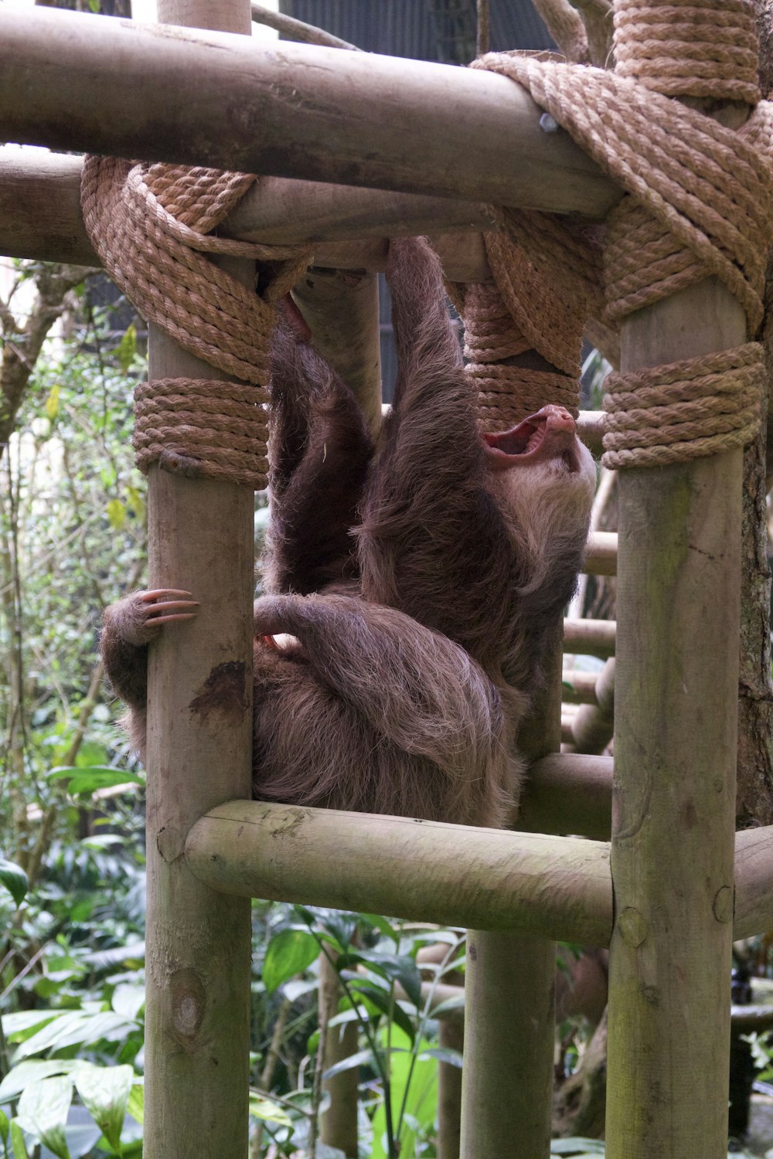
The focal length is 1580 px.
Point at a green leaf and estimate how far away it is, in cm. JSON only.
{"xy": [76, 1031], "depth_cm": 248.9}
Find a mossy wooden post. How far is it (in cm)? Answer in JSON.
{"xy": [675, 773], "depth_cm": 146.9}
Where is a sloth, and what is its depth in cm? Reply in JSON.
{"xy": [393, 582], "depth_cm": 207.2}
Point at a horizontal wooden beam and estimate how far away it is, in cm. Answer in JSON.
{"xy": [408, 867], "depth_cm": 152.4}
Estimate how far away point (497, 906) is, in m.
1.485
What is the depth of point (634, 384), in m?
1.498
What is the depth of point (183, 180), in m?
1.666
